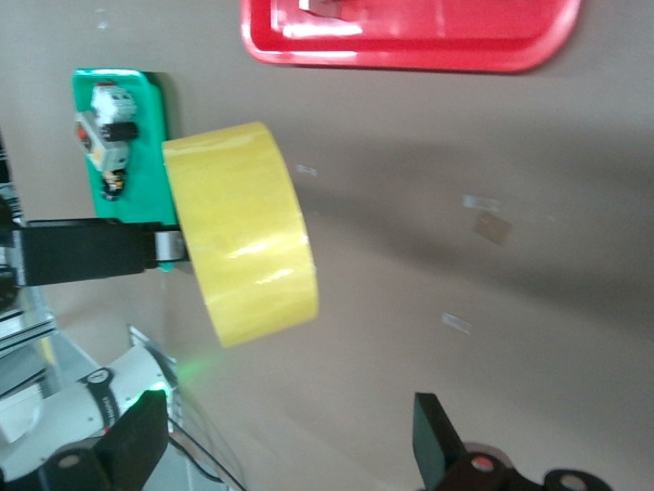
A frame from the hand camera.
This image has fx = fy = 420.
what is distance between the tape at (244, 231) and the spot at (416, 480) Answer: 48cm
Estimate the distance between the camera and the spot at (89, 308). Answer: 115cm
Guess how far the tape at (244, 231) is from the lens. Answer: 21cm
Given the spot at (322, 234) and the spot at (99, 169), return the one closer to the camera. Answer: the spot at (322, 234)
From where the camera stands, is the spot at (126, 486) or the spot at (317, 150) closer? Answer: the spot at (126, 486)
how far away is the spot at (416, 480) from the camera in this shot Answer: 55cm
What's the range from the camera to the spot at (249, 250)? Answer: 22cm
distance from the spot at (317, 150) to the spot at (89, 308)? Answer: 97cm
